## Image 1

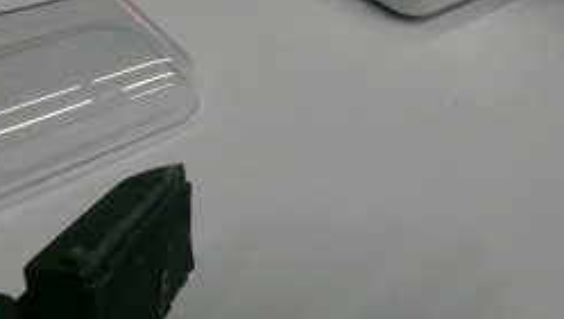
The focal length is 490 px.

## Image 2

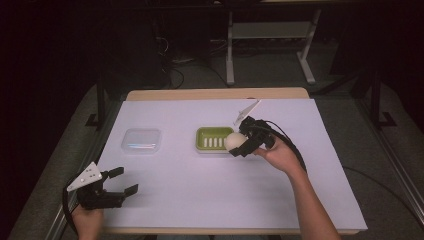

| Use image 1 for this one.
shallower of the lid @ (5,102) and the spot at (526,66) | the lid @ (5,102) |
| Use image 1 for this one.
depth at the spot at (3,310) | 6.6 cm |
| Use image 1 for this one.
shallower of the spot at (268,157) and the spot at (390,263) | the spot at (390,263) |
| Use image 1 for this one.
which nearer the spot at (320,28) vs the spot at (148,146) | the spot at (148,146) |
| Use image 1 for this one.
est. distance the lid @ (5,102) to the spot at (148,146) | 7.0 cm |
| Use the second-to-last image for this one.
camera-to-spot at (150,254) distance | 8.0 cm |
